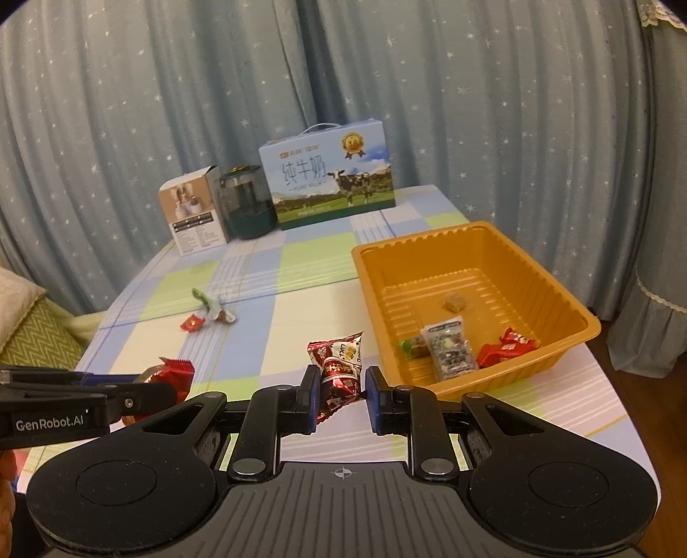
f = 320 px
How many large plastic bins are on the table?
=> There is one large plastic bin on the table.
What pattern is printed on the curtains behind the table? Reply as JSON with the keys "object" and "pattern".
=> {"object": "curtains", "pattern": "small pale stars"}
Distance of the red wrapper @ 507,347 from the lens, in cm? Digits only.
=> 29.7
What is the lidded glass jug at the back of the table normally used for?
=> Holding and pouring drinks
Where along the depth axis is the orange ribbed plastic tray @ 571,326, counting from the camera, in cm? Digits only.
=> 26.9
